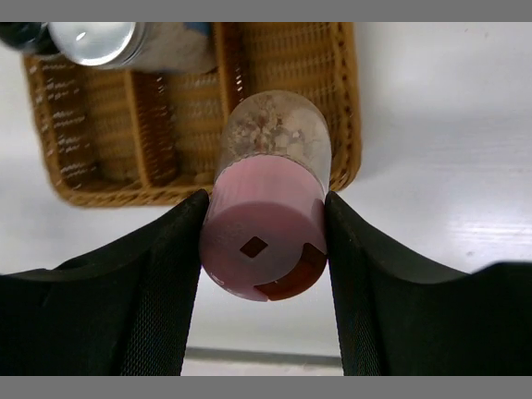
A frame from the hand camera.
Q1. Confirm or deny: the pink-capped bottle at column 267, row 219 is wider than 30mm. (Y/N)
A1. Y

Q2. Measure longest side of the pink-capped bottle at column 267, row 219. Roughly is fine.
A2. I'd put the pink-capped bottle at column 267, row 219 at 89mm.

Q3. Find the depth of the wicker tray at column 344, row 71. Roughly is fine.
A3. I'd estimate 276mm.

